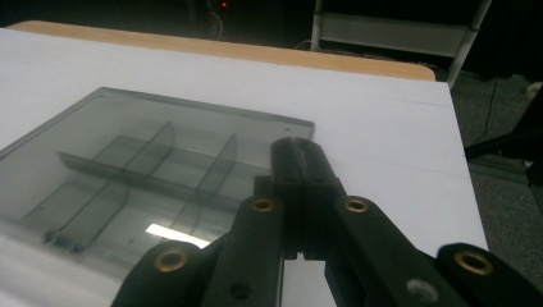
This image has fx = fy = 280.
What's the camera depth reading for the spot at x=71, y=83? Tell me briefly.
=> The camera is 34.2cm from the spot at x=71, y=83.
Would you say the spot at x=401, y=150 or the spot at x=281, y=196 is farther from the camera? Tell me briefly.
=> The spot at x=401, y=150, it's more distant.
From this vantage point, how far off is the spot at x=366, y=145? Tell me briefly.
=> The spot at x=366, y=145 sits about 25.1cm away.
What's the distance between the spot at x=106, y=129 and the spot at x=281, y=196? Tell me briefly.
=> About 25.4cm, straight-line.
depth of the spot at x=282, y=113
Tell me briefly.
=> About 29.0cm from the camera.
